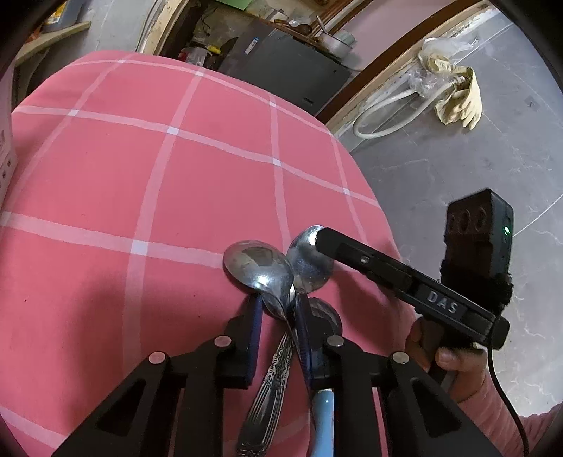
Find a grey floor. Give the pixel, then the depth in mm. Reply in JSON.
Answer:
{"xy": [440, 169], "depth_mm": 503}

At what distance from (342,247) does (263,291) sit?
62 mm

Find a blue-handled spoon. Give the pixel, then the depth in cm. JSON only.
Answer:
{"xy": [322, 422], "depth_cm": 9.4}

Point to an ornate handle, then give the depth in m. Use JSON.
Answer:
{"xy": [269, 390], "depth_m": 0.093}

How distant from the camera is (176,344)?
3.44 inches

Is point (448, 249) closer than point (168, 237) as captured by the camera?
No

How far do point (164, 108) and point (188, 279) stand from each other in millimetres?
153

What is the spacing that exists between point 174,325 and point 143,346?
2.0 cm

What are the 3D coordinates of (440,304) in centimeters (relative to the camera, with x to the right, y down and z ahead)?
(8.5, 3.2, 8.8)

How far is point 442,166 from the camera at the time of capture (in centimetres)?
49.8

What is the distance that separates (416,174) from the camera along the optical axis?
57.7 cm

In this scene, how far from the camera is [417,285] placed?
96 millimetres

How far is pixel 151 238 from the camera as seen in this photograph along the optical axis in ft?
0.341

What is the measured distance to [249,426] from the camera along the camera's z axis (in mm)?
77

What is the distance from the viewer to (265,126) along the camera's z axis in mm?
209

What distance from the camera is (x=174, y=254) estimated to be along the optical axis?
108 millimetres

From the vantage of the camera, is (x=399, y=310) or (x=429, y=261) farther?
(x=429, y=261)

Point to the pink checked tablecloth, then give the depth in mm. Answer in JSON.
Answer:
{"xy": [169, 197], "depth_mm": 122}

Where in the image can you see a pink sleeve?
[491,407]

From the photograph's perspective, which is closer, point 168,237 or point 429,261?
point 168,237

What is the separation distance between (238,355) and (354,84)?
2.995ft

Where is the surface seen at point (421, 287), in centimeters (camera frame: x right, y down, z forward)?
(7.4, 2.2, 9.3)
